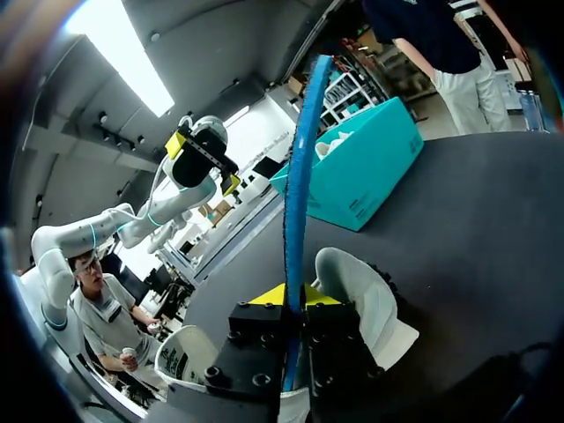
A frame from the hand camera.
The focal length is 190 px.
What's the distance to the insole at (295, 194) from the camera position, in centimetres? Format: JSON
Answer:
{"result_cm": 7.4}
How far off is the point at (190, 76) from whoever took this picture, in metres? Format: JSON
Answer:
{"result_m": 2.402}
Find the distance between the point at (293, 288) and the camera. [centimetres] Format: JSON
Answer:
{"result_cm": 9.0}
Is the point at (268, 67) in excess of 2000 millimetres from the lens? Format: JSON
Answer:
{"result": true}
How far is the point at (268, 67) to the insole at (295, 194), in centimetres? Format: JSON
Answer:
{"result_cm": 524.1}
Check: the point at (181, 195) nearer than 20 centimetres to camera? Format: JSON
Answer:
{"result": false}
